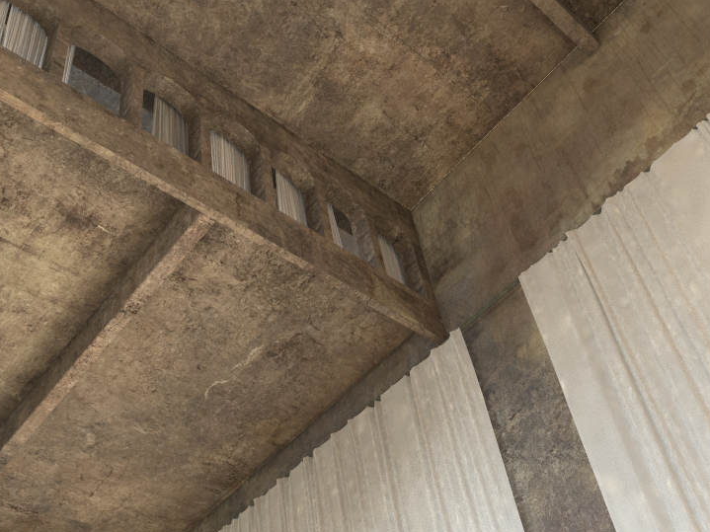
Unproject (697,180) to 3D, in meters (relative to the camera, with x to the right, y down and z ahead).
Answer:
(3.45, -0.85, 8.85)

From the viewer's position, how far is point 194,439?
12.4m

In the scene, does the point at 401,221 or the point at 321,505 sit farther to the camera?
the point at 401,221

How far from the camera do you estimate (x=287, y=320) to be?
11.2m

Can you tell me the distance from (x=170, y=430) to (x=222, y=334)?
6.74 feet

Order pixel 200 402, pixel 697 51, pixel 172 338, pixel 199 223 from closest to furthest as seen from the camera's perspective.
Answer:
pixel 199 223, pixel 697 51, pixel 172 338, pixel 200 402

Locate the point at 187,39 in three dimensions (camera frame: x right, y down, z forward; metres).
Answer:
(-2.03, -2.70, 10.98)

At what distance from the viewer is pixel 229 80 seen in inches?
448

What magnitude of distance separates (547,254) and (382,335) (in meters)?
2.61

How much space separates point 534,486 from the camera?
8.81m

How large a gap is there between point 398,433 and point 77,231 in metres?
4.47

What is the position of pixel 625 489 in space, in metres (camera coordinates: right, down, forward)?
(2.50, 2.05, 7.78)

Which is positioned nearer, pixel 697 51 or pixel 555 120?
pixel 697 51

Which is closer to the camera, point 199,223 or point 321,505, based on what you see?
point 199,223

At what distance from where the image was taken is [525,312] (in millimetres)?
10142

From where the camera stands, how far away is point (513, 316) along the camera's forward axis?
1026 centimetres

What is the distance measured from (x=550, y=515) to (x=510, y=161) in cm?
506

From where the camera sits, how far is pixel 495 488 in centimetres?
899

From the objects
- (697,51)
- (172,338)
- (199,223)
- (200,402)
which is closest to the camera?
(199,223)

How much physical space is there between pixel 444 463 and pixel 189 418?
4136mm

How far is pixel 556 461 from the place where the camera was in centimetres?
875

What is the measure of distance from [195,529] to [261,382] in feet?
11.7

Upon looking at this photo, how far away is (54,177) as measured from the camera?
30.8 feet
